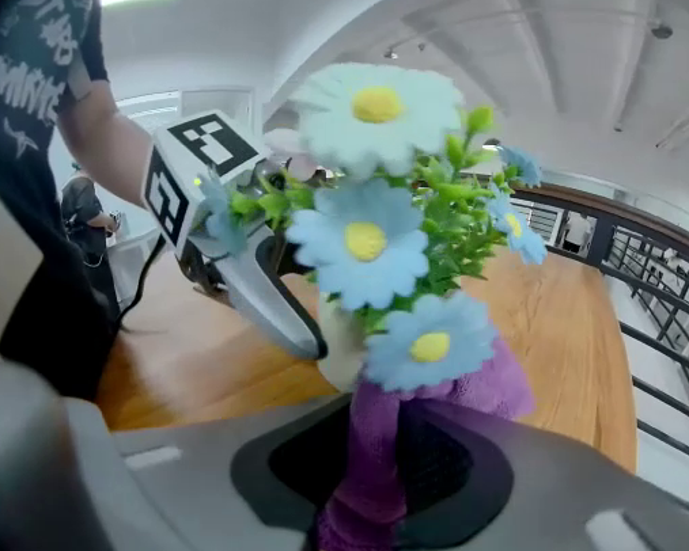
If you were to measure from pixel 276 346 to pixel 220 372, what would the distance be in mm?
60

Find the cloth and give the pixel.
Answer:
[510, 371]

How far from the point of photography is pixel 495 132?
4.141 metres

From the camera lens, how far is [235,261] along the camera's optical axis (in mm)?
134

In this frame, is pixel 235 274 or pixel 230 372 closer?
pixel 235 274

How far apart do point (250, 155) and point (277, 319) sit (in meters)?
0.124

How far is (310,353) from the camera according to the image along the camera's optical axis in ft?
0.443

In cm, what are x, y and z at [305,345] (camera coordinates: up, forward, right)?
(-4.6, 13.3, -2.7)

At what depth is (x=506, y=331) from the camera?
7.54 inches

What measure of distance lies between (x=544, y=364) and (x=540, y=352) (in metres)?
0.020

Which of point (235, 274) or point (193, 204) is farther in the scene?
point (235, 274)

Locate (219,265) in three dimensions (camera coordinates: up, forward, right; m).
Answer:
(0.008, 0.131, -0.084)

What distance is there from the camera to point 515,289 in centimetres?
28.0

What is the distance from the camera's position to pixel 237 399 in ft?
0.475

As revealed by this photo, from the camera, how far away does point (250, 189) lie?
149 mm

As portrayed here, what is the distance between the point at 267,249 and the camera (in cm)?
15.0

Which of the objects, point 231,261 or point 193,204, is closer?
point 193,204
